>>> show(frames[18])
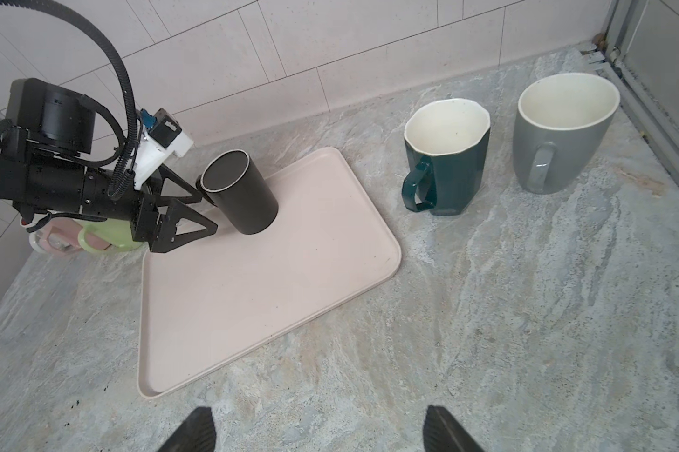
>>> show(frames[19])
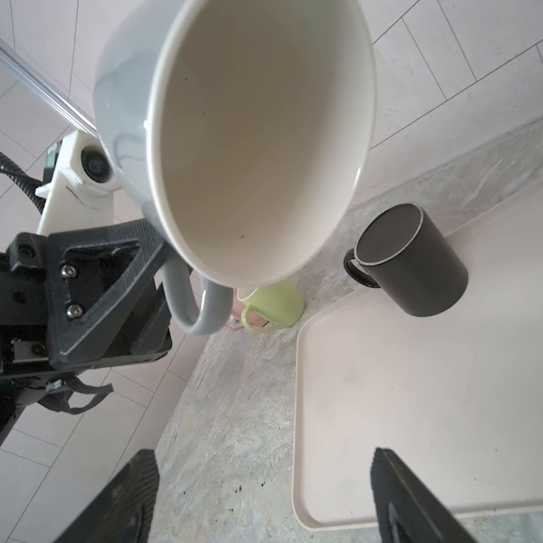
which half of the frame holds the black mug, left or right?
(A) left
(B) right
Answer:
(B) right
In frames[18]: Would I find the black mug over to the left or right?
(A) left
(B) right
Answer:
(A) left
